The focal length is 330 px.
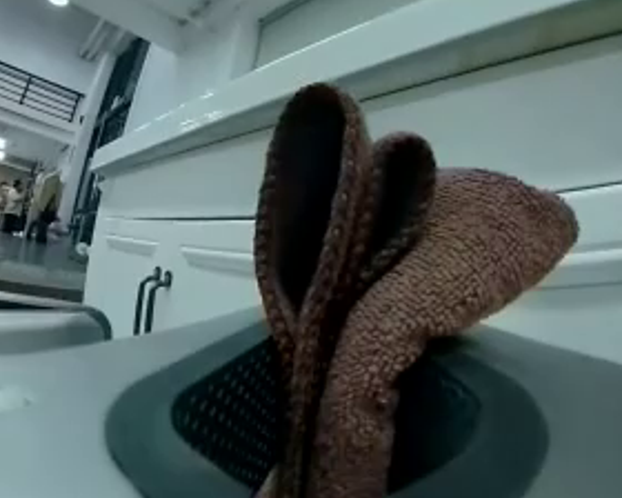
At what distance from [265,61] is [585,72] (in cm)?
263.4

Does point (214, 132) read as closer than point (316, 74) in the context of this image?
No

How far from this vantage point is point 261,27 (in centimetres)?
245.7

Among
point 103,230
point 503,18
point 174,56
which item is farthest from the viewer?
point 174,56

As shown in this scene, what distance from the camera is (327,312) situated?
0.283 feet

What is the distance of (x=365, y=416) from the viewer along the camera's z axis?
8.7 cm

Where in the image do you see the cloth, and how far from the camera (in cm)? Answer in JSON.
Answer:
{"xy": [356, 292], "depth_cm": 8.6}

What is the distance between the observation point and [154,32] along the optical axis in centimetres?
289.4

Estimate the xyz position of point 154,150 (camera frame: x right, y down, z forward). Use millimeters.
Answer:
(-238, -136, 470)

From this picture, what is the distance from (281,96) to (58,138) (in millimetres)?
8182

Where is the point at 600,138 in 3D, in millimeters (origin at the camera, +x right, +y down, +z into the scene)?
(166, -51, 145)

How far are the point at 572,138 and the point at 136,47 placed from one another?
21.636 feet

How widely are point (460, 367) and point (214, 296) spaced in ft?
1.09

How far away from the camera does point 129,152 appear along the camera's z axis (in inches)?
20.21

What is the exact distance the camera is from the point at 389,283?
3.23 inches

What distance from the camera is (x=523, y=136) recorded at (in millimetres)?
175

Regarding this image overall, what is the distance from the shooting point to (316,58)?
24.8cm

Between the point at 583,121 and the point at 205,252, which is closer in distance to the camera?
the point at 583,121
